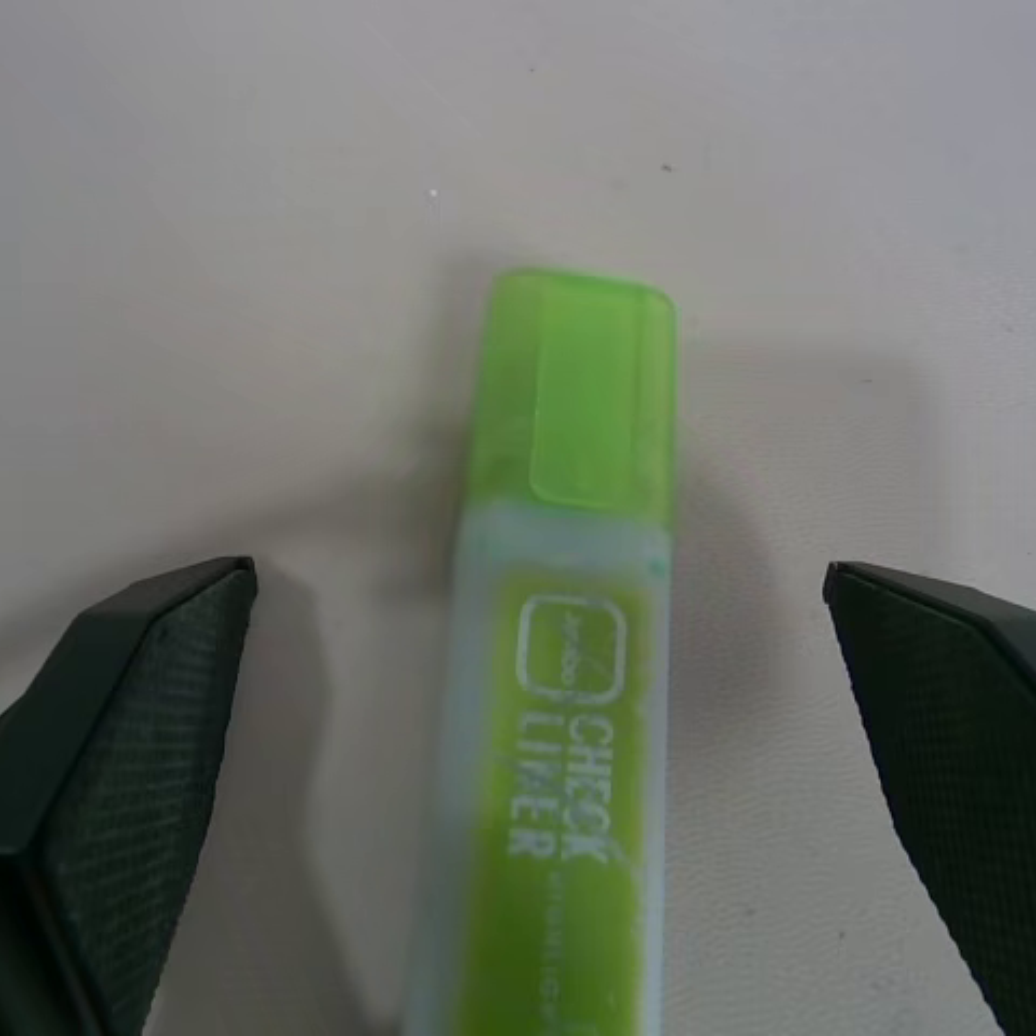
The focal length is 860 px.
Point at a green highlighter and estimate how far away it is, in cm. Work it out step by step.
Position in the image: (555, 715)
Endpoints: (451, 651), (666, 662)
Span in the image = √((666 - 451)² + (662 - 651)²) = 215 px
Actual span ≈ 2.3 cm
Distance from the camera = focal length × actual span / span in the image = 860 × 2.3 / 215 = 9.2 cm
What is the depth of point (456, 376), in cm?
11.6
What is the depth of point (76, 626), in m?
0.07
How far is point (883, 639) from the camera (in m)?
0.09
